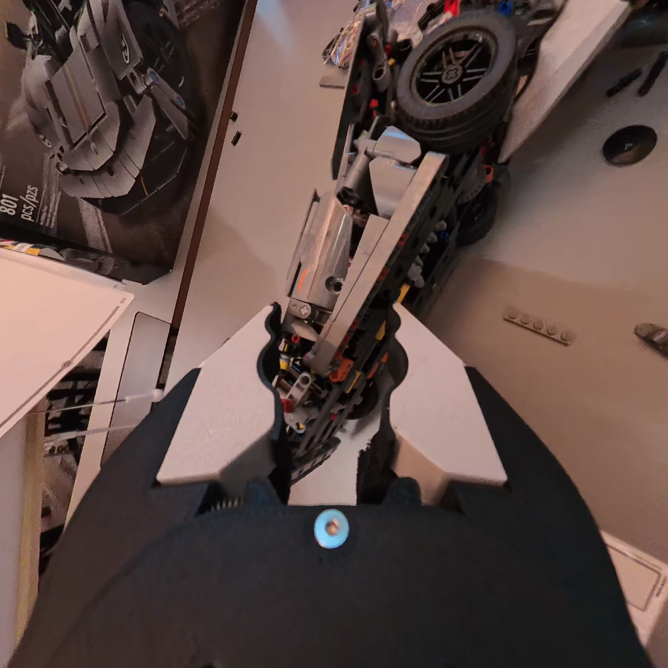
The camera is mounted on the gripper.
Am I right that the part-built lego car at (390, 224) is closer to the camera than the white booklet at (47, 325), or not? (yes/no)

Yes

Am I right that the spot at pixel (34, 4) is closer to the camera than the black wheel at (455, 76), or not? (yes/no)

No

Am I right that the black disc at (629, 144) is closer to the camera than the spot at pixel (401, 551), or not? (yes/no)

No

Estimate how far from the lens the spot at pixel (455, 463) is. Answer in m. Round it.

Approximately 0.06 m.

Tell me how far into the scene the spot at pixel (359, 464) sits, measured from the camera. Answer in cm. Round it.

Somewhere near 21 cm.

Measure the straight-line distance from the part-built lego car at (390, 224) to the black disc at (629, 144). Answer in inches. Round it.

roughly 7 in

